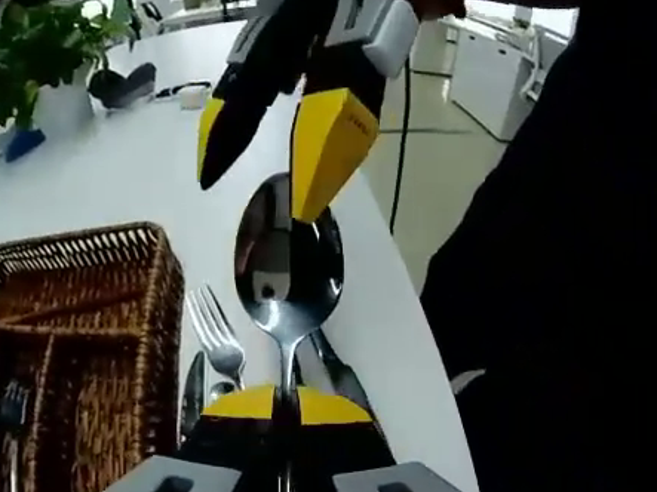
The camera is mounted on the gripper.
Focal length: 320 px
- I'm wondering how far the spoon seen at (x=289, y=257) is from the surface at (x=312, y=141). A rough figure will do.
- around 4 cm
- Along the viewing direction, how far away is the spoon seen at (x=289, y=257)? A rough figure will do.
- around 12 cm
- From the camera, how far is the surface at (x=116, y=387)? A rough figure will do.
- around 17 cm
- Which one is more distant from the lens: the surface at (x=312, y=141) or the surface at (x=224, y=2)?
- the surface at (x=224, y=2)
- How far is the surface at (x=429, y=105) from me, looking through this camera? A rough figure will do.
- around 227 cm
- Where along the depth axis is the surface at (x=386, y=338), counting from the camera? A rough figure will do.
- around 23 cm
- camera to the surface at (x=377, y=196) distance pls
A rough figure will do.
- around 150 cm
- Compute the depth of the surface at (x=324, y=113) in camera coordinates. A rough figure will do.
- around 10 cm
